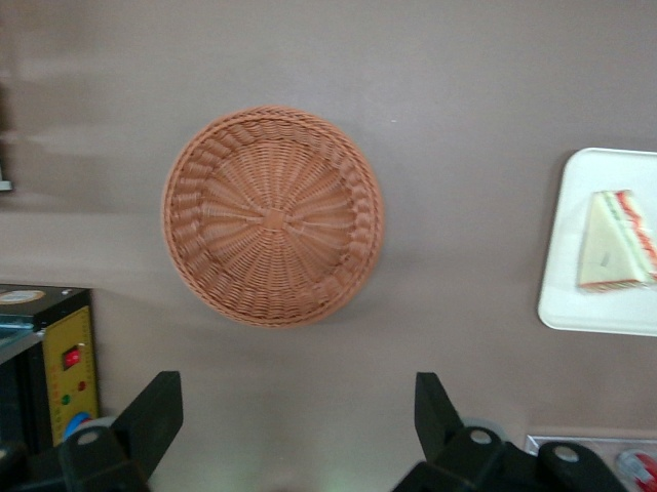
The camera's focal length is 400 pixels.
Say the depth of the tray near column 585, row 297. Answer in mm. Roughly 589 mm.
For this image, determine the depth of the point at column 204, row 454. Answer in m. Looks like 0.660 m.
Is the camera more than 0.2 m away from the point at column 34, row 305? Yes
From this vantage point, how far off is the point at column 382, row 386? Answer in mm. Roughly 629 mm.
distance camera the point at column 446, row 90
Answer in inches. I'd estimate 21.2 in.
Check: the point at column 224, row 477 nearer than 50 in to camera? Yes
